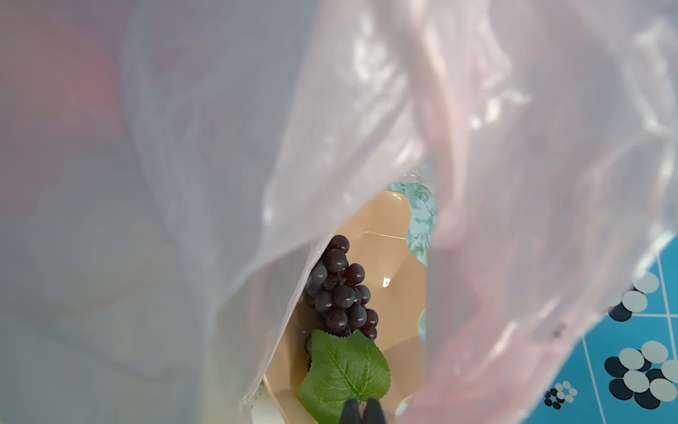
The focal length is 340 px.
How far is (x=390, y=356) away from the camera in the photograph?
0.36 metres

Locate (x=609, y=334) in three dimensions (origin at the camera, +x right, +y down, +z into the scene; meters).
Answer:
(0.499, 0.211, 0.587)

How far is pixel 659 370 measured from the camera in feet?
1.78

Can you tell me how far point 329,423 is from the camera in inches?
10.20

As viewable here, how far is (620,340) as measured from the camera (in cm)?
57.6

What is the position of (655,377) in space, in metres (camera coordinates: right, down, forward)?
(0.548, 0.270, 0.545)

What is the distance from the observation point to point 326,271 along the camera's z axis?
0.924 ft

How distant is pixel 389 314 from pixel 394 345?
3.2cm

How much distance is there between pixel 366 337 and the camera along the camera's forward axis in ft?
1.02

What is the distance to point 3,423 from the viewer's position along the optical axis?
0.17m

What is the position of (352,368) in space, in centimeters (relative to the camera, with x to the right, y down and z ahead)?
(1.3, 11.9, 27.2)

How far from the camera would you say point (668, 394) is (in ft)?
1.75

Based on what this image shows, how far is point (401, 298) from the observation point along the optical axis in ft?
1.27
